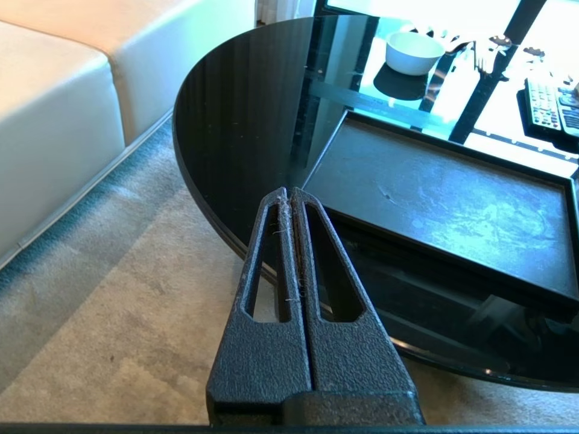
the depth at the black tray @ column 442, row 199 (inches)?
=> 22.5 in
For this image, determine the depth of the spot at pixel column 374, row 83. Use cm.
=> 80.1 cm
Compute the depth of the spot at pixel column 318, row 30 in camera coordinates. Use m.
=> 0.944 m
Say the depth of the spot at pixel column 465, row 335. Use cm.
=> 42.8 cm
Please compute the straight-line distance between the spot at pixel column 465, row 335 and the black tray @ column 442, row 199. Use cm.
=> 21.0 cm
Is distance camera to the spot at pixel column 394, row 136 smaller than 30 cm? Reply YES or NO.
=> NO
